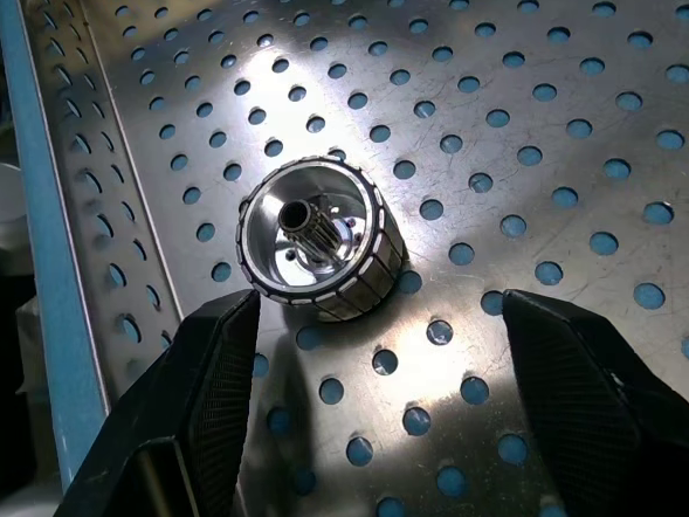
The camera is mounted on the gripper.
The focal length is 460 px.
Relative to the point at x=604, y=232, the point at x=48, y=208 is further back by 1 inch.
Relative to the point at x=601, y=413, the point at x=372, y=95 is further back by 3 inches.
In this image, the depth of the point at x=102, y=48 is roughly 7 inches.
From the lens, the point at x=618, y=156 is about 5 inches away.
